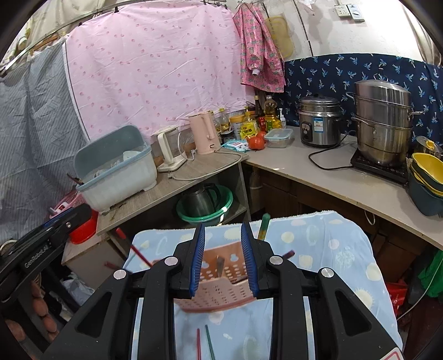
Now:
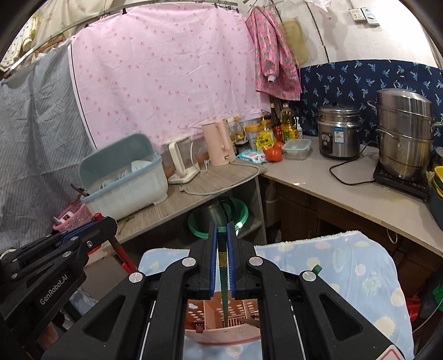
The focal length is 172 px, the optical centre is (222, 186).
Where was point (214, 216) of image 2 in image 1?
[201, 201]
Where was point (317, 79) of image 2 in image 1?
[300, 72]
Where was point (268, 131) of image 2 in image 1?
[251, 121]
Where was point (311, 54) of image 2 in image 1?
[295, 48]
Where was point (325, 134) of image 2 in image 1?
[305, 123]
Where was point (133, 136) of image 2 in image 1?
[124, 128]
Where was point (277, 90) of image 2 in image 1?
[261, 83]
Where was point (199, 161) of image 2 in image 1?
[186, 150]
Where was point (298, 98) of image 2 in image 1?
[282, 90]
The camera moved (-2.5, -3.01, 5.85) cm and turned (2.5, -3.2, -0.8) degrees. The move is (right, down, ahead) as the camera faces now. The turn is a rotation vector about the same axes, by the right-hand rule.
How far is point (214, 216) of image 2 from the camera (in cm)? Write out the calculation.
In image 1: (201, 201)
Lens distortion: small
Corrected for the turn = (201, 201) rotated by (-2.5, 3.2, 0.8) degrees = (210, 208)
Disparity in y = 208 − 216 = -8 px, too small to triangulate
Depth ≈ 88.4 cm
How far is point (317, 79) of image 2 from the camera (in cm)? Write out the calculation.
In image 1: (300, 72)
Lens distortion: too large to triangulate
Depth ≈ 81.6 cm
